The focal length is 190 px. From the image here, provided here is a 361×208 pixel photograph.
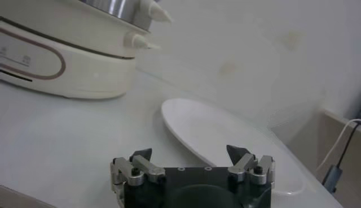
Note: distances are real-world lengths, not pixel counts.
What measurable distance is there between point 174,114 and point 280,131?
21.52 inches

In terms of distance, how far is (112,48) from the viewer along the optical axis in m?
0.309

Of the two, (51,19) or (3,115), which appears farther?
(51,19)

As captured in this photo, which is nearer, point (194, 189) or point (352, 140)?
point (194, 189)

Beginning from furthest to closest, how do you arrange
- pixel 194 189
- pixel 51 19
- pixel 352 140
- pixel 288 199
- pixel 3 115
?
1. pixel 352 140
2. pixel 288 199
3. pixel 51 19
4. pixel 3 115
5. pixel 194 189

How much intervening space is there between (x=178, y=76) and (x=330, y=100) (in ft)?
1.929

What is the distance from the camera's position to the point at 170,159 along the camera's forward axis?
27.6 centimetres

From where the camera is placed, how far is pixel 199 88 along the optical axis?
2.374ft

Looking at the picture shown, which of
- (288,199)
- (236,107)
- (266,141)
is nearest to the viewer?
(288,199)

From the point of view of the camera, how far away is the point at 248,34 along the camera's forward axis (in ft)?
2.164

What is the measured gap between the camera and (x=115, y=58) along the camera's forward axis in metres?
0.326

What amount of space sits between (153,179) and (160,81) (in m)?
0.568

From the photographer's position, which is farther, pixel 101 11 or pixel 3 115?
pixel 101 11

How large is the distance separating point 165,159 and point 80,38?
0.215 m

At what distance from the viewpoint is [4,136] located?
7.73 inches

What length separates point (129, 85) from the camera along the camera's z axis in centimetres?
41.6

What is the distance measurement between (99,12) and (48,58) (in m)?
0.096

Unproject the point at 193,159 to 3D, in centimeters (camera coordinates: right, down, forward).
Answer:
(1.8, 8.4, 30.3)

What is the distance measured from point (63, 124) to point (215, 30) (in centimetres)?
58.2

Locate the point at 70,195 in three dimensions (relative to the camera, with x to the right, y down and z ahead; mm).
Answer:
(-101, 79, 167)

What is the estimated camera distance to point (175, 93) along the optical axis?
62.7 centimetres

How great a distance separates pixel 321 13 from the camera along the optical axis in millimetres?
628

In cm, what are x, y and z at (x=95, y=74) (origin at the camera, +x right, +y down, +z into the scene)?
(-14.4, -5.4, 30.6)
